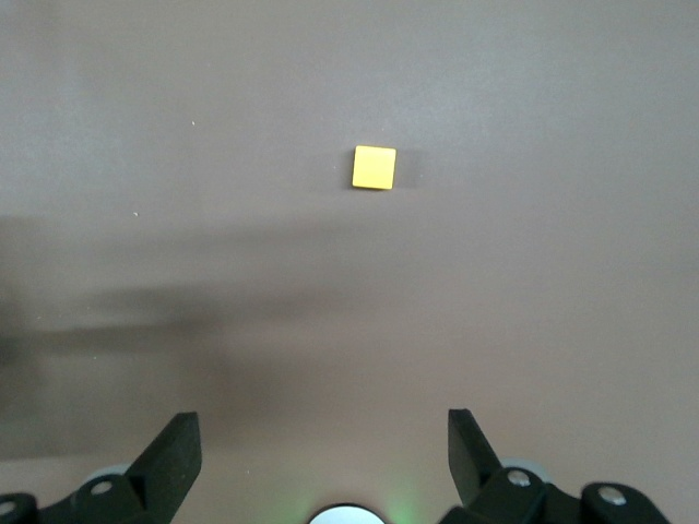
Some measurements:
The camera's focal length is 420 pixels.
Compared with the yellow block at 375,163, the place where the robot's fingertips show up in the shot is lower.
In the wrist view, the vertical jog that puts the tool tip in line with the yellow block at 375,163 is 0.142 m up.
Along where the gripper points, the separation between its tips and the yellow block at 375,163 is 0.384 m.
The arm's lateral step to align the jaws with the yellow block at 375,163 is 0.043 m to the right.
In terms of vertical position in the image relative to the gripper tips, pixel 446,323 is further up.
